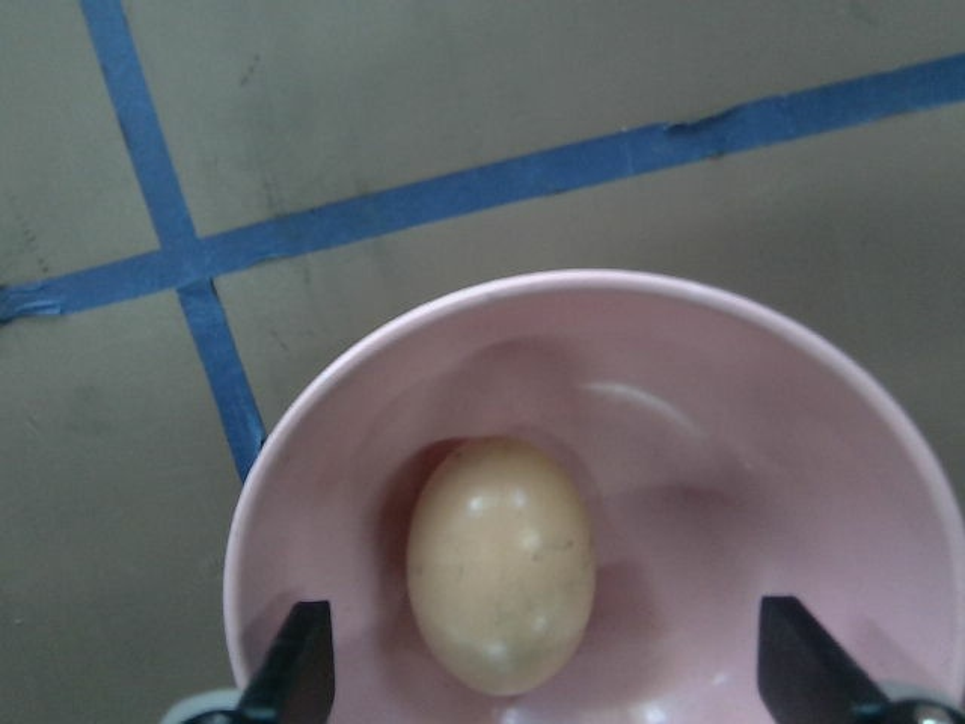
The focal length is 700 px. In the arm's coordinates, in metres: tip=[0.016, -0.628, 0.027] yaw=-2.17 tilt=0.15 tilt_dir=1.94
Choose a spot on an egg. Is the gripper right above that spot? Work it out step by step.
Egg: pixel (498, 563)
Spot straight below the gripper: (540, 614)
Error right in the image ≈ -0.010 m
Error up in the image ≈ 0.018 m
Image right, in the arm's axes = (cos(yaw), sin(yaw)) = (cos(-2.17), sin(-2.17)) = (-0.564, -0.826)
Image up, in the arm's axes = (-sin(yaw), cos(yaw)) = (0.826, -0.564)
Move = error right × image right + error up × image up = -0.010 × (-0.564, -0.826) + 0.018 × (0.826, -0.564) = (0.021, -0.002) m
New position = tip + move = (0.016, -0.628) + (0.021, -0.002) = (0.037, -0.630) m
Distance to move = √(0.021² + (-0.002)²) = 0.021 m
Lined up (within 0.02 m)? 0.021 ≥ 0.02, so no
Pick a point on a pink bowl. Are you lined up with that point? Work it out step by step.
Pink bowl: pixel (724, 424)
Spot straight below the gripper: (540, 614)
Error right in the image ≈ 0.040 m
Error up in the image ≈ 0.044 m
Image right, in the arm's axes = (cos(yaw), sin(yaw)) = (cos(-2.17), sin(-2.17)) = (-0.564, -0.826)
Image up, in the arm's axes = (-sin(yaw), cos(yaw)) = (0.826, -0.564)
Move = error right × image right + error up × image up = 0.040 × (-0.564, -0.826) + 0.044 × (0.826, -0.564) = (0.014, -0.058) m
New position = tip + move = (0.016, -0.628) + (0.014, -0.058) = (0.030, -0.686) m
Distance to move = √(0.014² + (-0.058)²) = 0.060 m
Lined up (within 0.02 m)? 0.060 ≥ 0.02, so no
